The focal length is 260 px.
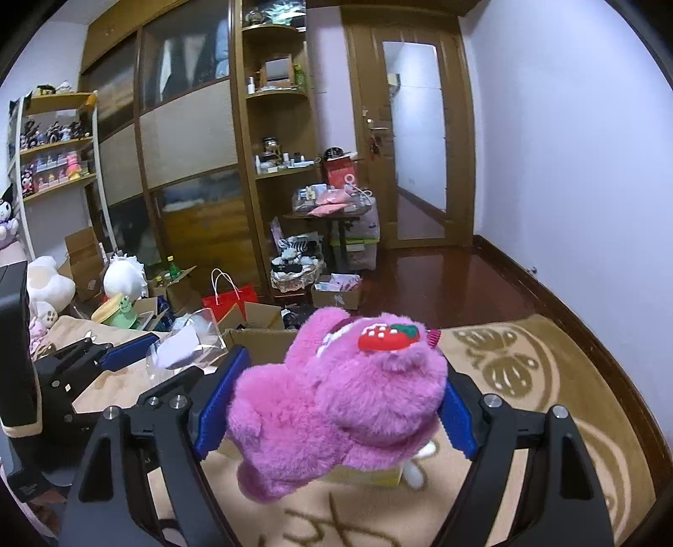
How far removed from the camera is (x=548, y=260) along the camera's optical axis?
1068mm

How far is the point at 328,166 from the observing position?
1558mm

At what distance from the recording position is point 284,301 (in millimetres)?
1327

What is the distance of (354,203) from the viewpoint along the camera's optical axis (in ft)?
3.850

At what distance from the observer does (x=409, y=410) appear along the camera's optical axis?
7.4cm

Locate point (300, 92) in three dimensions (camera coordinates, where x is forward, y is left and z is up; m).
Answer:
(1.100, 0.188, 0.982)

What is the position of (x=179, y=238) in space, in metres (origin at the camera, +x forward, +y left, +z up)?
(1.407, 0.982, 0.254)

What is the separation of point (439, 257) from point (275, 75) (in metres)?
1.682

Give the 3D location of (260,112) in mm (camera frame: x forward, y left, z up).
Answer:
(1182, 415, 926)

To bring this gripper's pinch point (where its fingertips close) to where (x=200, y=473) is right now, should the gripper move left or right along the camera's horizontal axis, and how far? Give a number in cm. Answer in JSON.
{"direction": "left", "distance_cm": 3.6}

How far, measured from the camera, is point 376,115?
60.85 inches

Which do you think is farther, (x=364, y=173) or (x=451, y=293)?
(x=364, y=173)

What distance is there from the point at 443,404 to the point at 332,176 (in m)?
1.665

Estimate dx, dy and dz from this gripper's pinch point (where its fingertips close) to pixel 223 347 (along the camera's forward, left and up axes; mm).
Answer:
(30, 77, -10)

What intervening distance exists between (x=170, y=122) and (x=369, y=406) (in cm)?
160.6

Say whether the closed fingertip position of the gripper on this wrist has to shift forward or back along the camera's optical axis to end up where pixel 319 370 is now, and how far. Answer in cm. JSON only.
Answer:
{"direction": "back", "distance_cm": 4.3}

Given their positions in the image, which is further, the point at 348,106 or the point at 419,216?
the point at 419,216

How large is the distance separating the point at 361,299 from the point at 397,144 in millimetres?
1178

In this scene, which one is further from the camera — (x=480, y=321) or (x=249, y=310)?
(x=480, y=321)

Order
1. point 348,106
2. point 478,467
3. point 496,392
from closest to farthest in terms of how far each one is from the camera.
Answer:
point 478,467 < point 496,392 < point 348,106

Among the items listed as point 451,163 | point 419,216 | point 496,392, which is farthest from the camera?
point 419,216

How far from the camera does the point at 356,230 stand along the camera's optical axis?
1489 millimetres

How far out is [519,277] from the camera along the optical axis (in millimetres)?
1355

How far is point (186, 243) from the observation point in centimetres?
142.1

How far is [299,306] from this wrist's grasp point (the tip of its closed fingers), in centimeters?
109.2

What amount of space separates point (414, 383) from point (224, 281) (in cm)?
157.1

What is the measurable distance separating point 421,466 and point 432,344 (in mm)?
238
